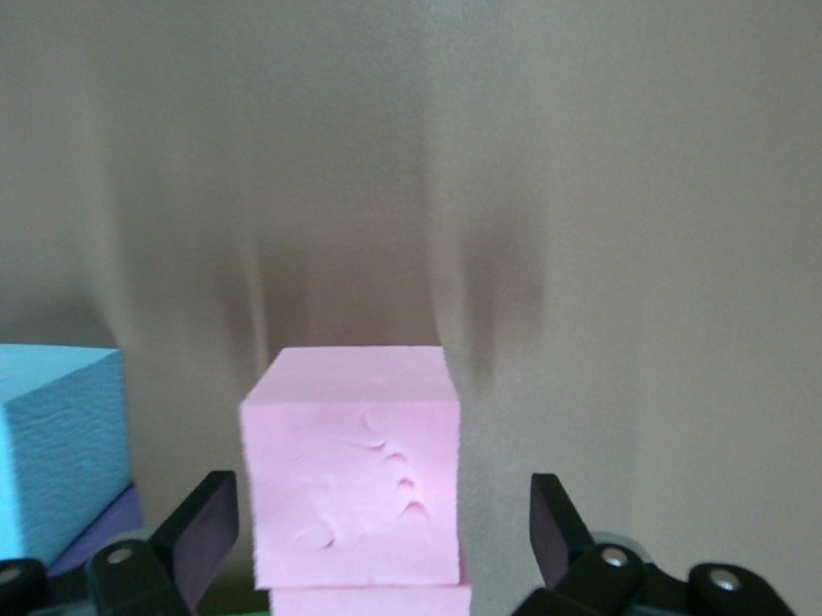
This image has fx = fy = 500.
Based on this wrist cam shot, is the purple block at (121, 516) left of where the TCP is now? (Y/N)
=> Y.
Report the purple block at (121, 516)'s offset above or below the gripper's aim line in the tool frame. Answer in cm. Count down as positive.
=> 2.1
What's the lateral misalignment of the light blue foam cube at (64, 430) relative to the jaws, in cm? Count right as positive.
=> -10.7
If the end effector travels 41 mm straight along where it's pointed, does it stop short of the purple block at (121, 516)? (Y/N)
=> N.
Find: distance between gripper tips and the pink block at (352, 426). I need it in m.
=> 0.045
